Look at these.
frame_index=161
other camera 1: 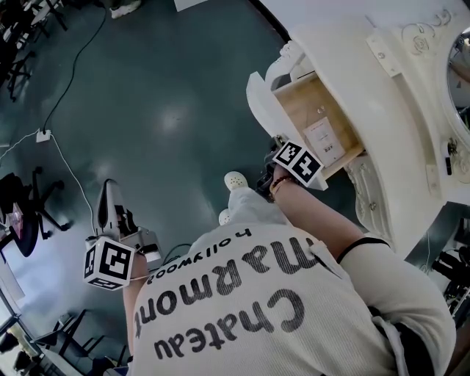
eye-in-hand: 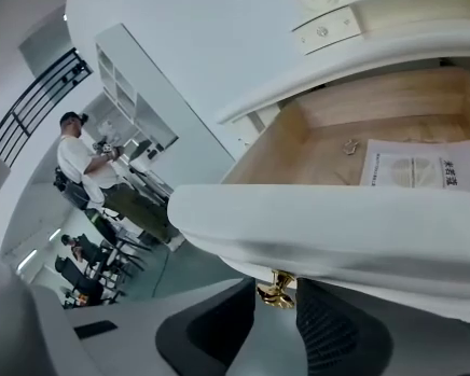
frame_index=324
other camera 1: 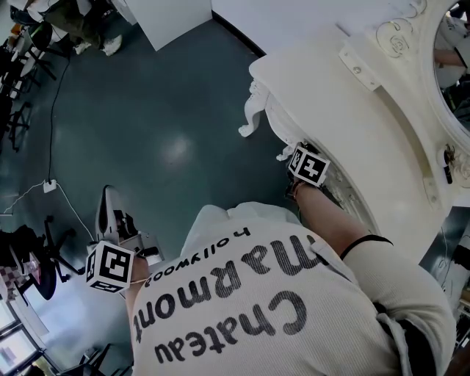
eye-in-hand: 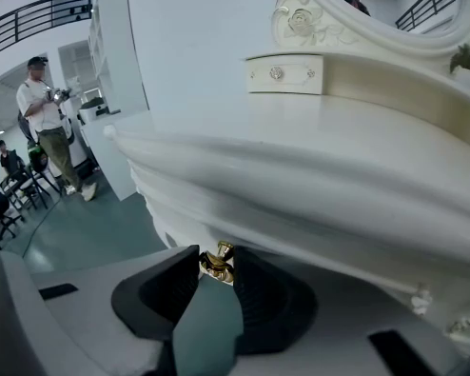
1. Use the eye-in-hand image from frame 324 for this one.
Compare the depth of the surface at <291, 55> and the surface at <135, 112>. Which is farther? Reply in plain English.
Between the surface at <291, 55> and the surface at <135, 112>, the greater distance from the camera belongs to the surface at <135, 112>.
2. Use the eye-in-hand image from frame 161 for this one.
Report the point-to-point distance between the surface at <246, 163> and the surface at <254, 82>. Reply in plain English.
The surface at <254, 82> lies at a distance from the surface at <246, 163> of about 75 cm.
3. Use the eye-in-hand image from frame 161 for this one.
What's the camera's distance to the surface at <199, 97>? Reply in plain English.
From the look of it, the surface at <199, 97> is 118 cm from the camera.
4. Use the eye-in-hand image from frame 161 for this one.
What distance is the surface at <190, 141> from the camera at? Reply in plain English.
The distance from the camera to the surface at <190, 141> is 140 cm.
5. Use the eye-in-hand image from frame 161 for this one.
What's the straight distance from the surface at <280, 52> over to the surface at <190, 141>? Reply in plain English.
The distance separating the surface at <280, 52> and the surface at <190, 141> is roughly 103 cm.
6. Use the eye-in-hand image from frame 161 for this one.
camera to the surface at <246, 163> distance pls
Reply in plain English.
Along the camera's viewing axis, the surface at <246, 163> is 23 cm out.
